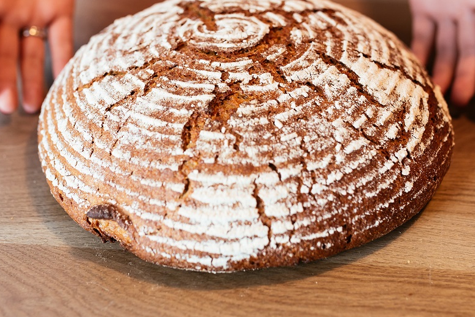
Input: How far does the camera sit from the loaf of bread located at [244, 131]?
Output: About 57.5 centimetres.
